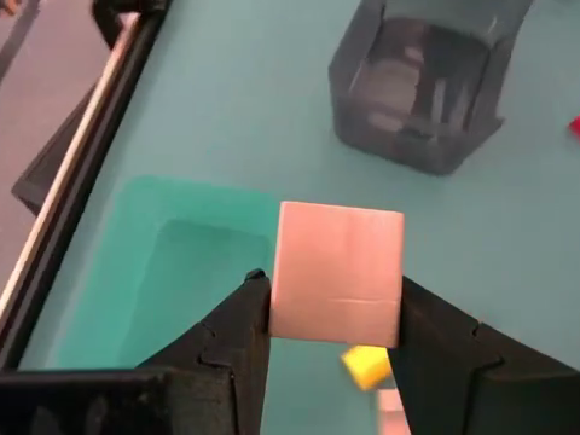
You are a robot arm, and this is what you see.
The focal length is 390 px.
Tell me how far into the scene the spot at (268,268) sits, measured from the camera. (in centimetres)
about 33 cm
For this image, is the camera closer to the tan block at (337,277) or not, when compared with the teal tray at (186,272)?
yes
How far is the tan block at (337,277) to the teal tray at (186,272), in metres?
about 0.27 m
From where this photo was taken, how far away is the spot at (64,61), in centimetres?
about 155 cm
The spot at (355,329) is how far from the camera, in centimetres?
about 9 cm
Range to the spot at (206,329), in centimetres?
about 7 cm
